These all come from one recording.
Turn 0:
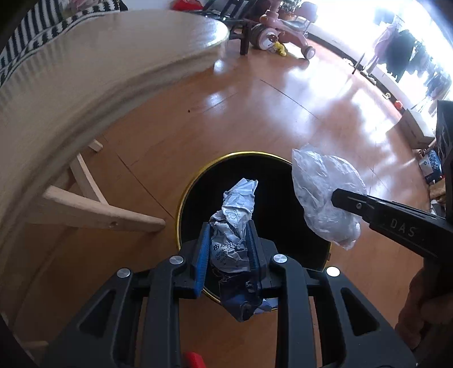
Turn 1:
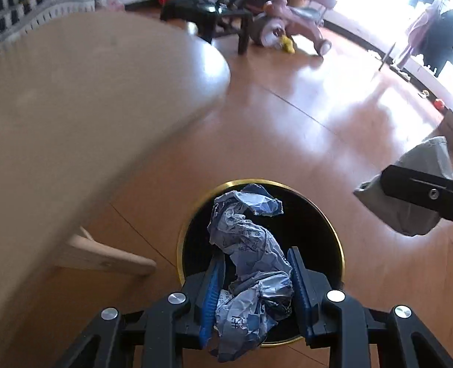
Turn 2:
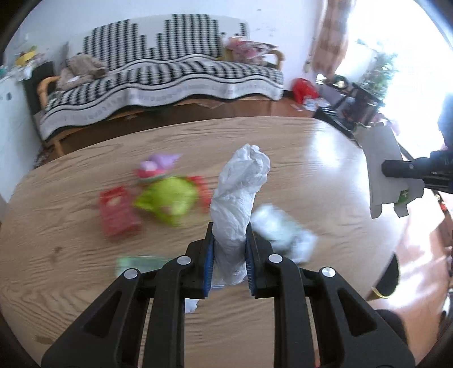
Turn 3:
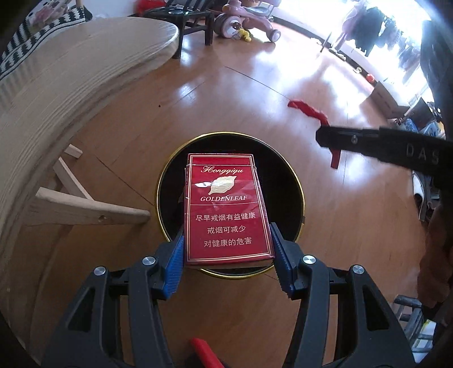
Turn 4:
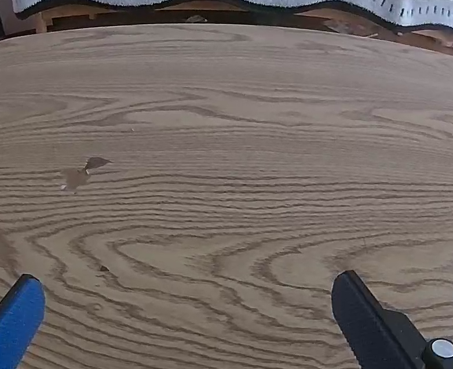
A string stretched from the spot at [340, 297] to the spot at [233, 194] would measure 153 millimeters.
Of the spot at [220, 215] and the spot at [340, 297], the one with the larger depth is the spot at [220, 215].
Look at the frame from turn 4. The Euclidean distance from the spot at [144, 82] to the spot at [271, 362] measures 285 millimeters.
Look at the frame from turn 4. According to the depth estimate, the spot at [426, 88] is 391 millimeters from the camera.
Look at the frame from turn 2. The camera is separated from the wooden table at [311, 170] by 367 millimeters.
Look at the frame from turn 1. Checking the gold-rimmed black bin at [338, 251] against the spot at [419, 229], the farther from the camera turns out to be the gold-rimmed black bin at [338, 251].
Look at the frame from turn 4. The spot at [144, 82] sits 346 millimeters from the camera.
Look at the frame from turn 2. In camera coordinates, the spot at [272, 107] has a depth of 1293 millimeters.
